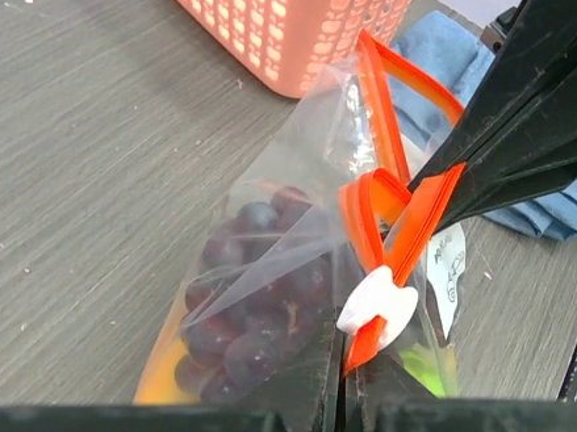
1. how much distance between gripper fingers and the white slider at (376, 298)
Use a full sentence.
The Euclidean distance from the gripper fingertips to the white slider at (376, 298) is 3.1 centimetres.
